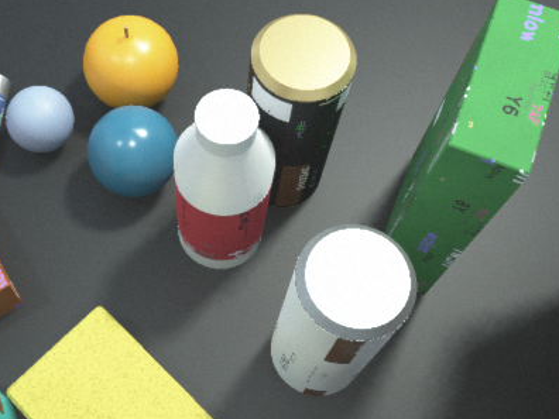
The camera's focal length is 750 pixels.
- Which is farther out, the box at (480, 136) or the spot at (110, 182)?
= spot at (110, 182)
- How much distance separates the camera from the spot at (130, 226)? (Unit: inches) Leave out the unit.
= 18.5
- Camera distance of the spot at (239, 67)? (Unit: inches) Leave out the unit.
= 20.8
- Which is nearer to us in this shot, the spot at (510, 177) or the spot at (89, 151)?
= spot at (510, 177)
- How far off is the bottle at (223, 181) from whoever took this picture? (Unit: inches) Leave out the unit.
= 14.5
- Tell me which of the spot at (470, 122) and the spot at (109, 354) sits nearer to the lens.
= spot at (470, 122)
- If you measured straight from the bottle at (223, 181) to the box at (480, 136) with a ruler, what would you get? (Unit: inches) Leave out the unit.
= 4.8
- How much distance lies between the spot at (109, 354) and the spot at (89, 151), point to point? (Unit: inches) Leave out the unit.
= 4.8
